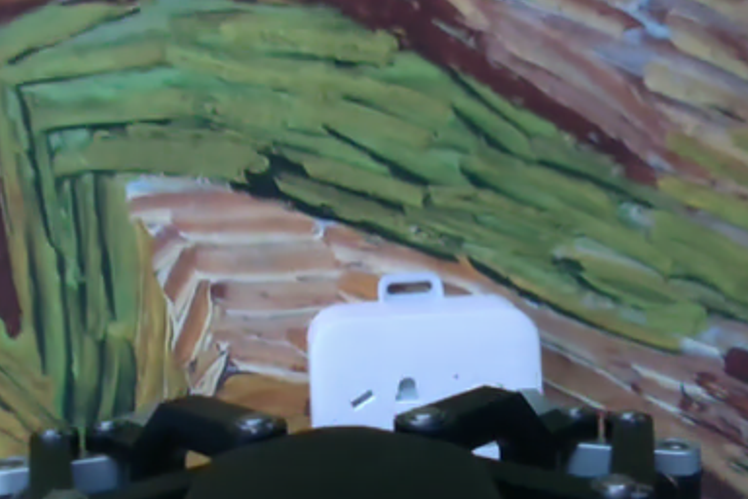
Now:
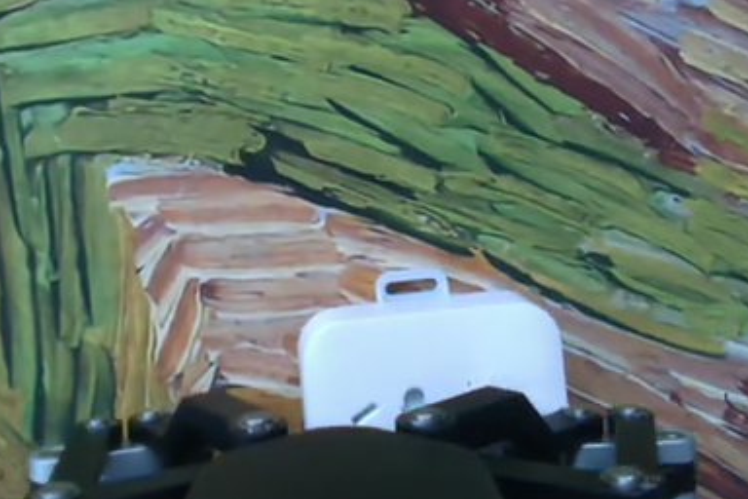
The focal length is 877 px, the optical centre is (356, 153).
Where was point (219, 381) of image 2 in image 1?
[229, 367]
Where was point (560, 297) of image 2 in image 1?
[536, 298]
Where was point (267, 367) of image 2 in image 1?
[273, 356]
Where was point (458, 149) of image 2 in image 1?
[443, 167]
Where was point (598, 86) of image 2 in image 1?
[569, 111]
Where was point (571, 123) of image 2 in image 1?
[545, 144]
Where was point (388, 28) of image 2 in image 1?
[377, 62]
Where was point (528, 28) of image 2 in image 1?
[504, 60]
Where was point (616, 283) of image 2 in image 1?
[586, 286]
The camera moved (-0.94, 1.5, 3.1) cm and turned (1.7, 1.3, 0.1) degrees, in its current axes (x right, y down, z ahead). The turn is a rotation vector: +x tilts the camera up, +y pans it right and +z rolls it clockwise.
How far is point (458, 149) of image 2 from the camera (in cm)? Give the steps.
Match in image 1: (443, 167)
Lens distortion: small
With the camera's turn undone = (443, 167) rotated by (-1.7, -1.3, -0.1) degrees = (423, 193)
Parallax in y = 193 - 149 = 44 px
Pixels from centre = 193 - 153 = 40 px
Depth = (focal length * move down - pixels from centre * move ahead) / parallax = (877 * 1.5 - 40 * 3.1) / 44 = (1315.5 - 124) / 44 = 1191.5 / 44 = 27.1 cm
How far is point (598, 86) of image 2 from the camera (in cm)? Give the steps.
Match in image 1: (569, 111)
Lens distortion: small
With the camera's turn undone = (569, 111) rotated by (-1.7, -1.3, -0.1) degrees = (548, 137)
Parallax in y = 137 - 86 = 51 px
Pixels from centre = 137 - 153 = -16 px
Depth = (focal length * move down - pixels from centre * move ahead) / parallax = (877 * 1.5 - (-16) * 3.1) / 51 = (1315.5 - (-49.6)) / 51 = 1365.1 / 51 = 26.8 cm
